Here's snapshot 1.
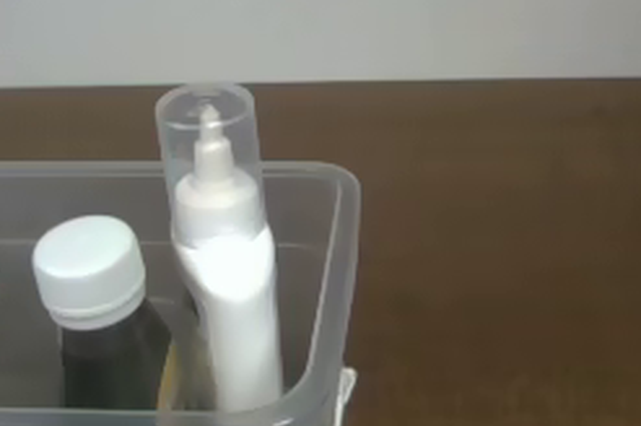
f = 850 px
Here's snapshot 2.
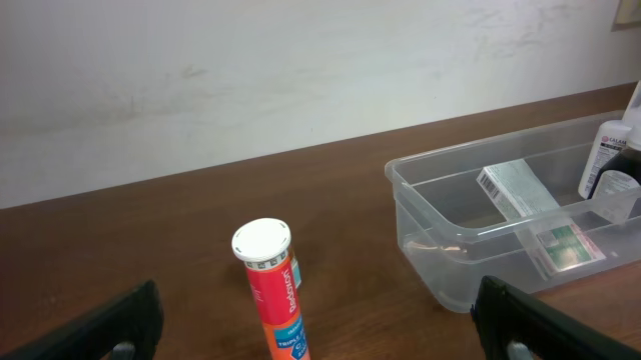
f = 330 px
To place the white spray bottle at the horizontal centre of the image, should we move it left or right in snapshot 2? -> left
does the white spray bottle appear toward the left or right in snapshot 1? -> left
